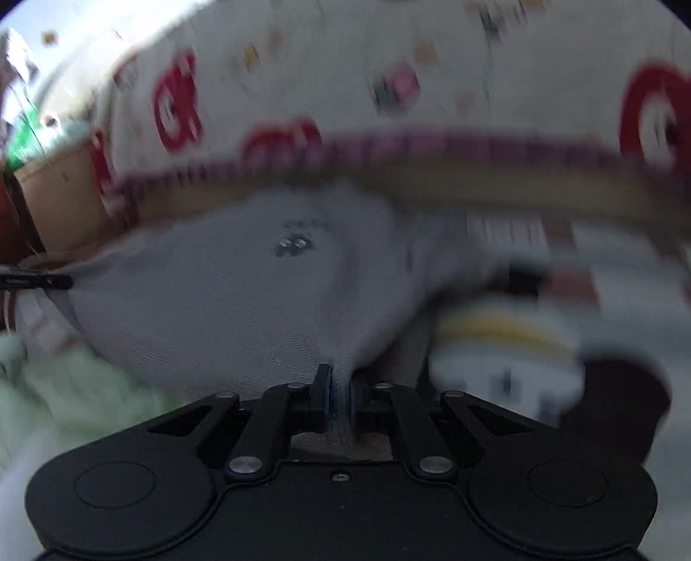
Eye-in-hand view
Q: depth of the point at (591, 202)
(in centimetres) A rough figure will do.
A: It's about 35 centimetres away.
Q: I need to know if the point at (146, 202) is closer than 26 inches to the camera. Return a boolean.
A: False
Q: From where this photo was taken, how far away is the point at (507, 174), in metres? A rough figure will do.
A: 0.40 metres, roughly.
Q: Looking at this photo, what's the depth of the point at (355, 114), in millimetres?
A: I'd estimate 450 millimetres.
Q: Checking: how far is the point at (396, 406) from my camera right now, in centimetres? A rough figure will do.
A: 8 centimetres from the camera.
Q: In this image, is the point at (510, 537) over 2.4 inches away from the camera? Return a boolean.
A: False
